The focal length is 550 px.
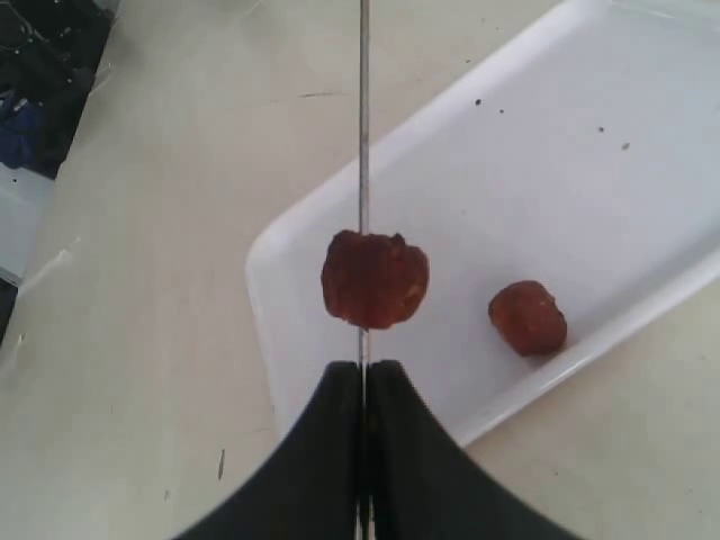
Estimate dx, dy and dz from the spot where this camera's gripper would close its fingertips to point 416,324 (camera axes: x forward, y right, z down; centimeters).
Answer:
(11.8, 2.3, -0.1)

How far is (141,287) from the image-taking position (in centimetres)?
41.3

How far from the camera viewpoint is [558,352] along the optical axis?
0.193 m

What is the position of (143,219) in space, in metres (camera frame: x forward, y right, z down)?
(0.496, -0.191, -0.025)

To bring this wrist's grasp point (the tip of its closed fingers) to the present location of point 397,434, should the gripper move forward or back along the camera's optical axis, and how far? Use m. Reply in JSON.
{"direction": "back", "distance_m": 0.034}

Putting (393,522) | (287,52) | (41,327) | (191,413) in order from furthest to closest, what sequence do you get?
1. (287,52)
2. (41,327)
3. (191,413)
4. (393,522)

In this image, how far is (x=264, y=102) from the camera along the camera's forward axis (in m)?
0.515

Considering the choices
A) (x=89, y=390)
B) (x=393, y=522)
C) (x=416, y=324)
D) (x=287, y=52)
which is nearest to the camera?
(x=393, y=522)

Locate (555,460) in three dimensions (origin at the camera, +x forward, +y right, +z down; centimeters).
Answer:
(17.4, 6.1, 6.6)

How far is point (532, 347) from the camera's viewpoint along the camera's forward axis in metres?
0.189

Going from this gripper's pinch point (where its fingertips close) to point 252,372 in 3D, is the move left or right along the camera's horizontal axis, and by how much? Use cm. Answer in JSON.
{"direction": "left", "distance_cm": 5.5}

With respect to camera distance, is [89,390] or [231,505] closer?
[231,505]

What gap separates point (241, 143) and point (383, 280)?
39.8 cm

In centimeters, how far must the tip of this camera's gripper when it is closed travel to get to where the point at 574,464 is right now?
8.8

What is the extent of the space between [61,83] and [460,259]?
1.072 metres

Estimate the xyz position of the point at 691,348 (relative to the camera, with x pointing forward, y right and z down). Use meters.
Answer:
(0.173, 0.103, 0.031)

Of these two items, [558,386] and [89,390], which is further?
[89,390]

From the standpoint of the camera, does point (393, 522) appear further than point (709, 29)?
No

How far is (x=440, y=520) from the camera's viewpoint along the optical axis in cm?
6.4

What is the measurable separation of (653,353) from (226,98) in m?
0.504

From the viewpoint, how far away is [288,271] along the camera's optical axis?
0.316 metres

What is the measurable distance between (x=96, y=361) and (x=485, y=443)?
291mm

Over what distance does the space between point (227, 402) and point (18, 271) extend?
1317 millimetres

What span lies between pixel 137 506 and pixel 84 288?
254 millimetres

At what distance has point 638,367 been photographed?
178mm

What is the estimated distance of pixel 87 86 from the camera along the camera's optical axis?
3.590 ft

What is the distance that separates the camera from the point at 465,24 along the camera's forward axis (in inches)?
15.52
